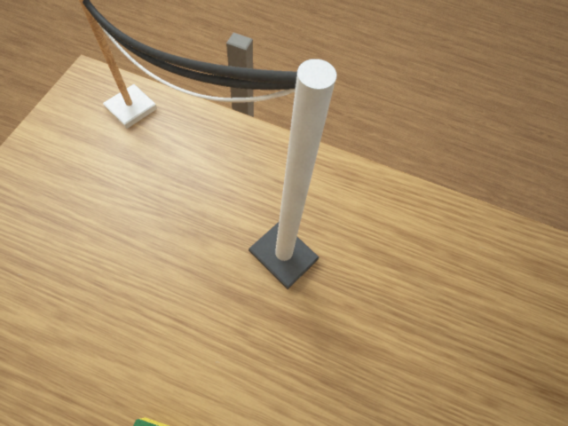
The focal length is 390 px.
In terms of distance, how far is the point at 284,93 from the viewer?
0.971ft

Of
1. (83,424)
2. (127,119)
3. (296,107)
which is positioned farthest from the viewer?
(127,119)

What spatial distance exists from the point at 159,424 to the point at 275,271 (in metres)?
0.235

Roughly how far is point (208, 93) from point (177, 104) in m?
1.269

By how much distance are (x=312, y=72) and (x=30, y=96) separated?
2.014 metres

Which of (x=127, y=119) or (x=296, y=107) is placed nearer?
(x=296, y=107)

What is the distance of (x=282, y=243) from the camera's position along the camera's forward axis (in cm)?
50.8

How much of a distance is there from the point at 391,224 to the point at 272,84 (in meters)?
0.386

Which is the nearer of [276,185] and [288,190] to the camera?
[288,190]

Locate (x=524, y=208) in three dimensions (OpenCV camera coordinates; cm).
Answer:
(105.7, -2.1, 172.8)

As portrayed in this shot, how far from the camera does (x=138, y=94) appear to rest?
2.223 feet

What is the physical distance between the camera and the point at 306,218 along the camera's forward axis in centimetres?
61.4

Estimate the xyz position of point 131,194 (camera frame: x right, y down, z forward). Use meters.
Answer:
(-0.237, -0.028, 0.613)

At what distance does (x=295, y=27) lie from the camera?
211.9 centimetres

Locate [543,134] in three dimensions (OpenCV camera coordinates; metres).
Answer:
(1.259, -0.381, 1.910)

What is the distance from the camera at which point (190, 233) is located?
591mm

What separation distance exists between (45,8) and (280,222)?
2.301m

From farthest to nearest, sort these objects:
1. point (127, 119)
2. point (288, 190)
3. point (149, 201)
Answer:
point (127, 119) → point (149, 201) → point (288, 190)

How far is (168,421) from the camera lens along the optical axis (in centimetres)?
48.6

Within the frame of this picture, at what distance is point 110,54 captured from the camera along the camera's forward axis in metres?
0.570

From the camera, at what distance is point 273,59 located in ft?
6.588

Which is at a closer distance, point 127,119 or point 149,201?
point 149,201

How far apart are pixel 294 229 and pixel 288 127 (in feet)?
4.702
